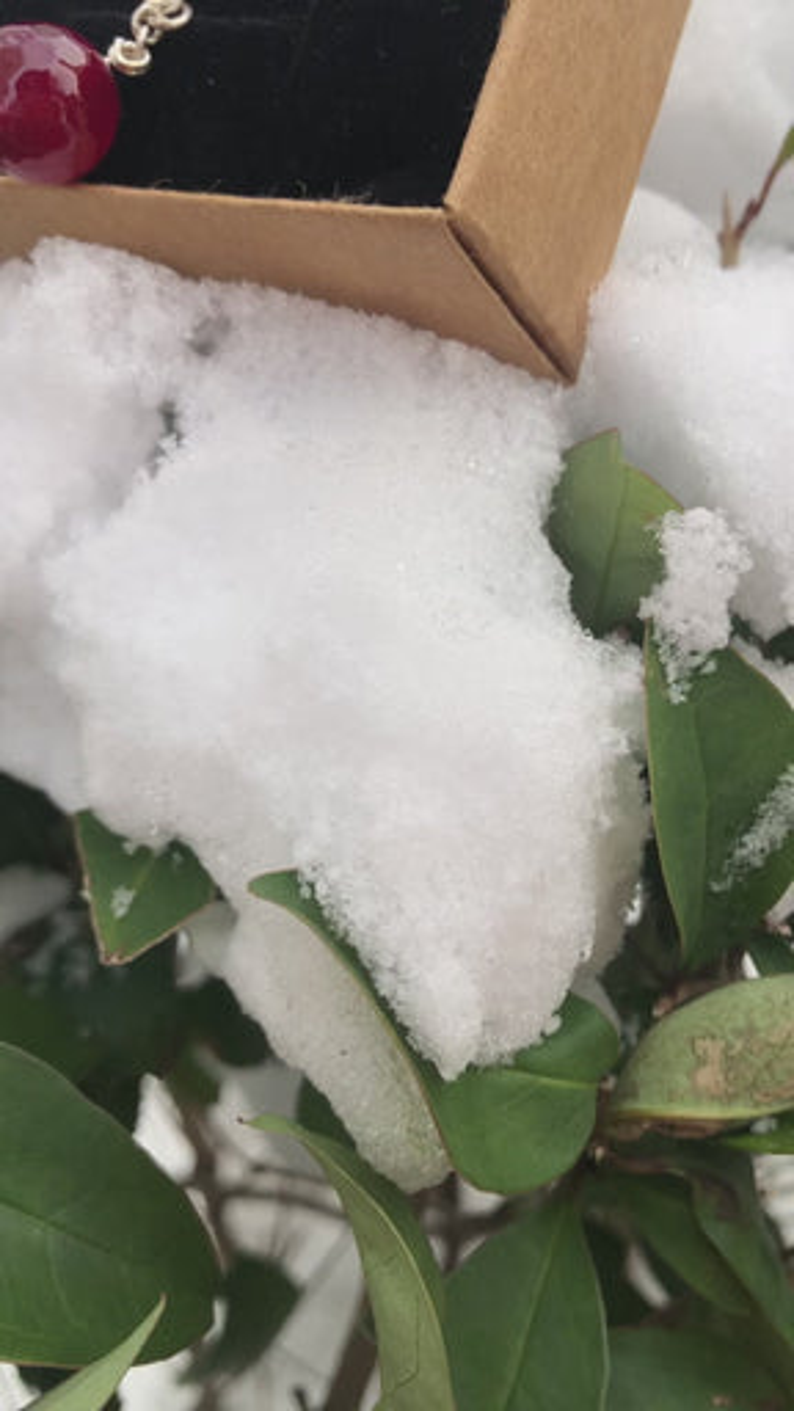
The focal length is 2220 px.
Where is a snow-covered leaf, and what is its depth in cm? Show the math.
Pixel: (607, 533)
Edges: (605, 434), (610, 629)
Size in the image = √((610 − 605)² + (629 − 434)²) = 195 px
Actual size ≈ 2.7 cm
Distance = focal length × actual size / size in the image = 2220 × 2.7 / 195 = 30.7 cm
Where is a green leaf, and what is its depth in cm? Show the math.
Pixel: (497, 1098)
Edges: (252, 891), (583, 1147)
Size in the image = √((583 − 252)² + (1147 − 891)²) = 418 px
Actual size ≈ 5.5 cm
Distance = focal length × actual size / size in the image = 2220 × 5.5 / 418 = 29.2 cm
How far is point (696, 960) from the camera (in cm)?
32.2
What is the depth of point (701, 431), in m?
0.316
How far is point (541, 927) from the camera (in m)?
0.295
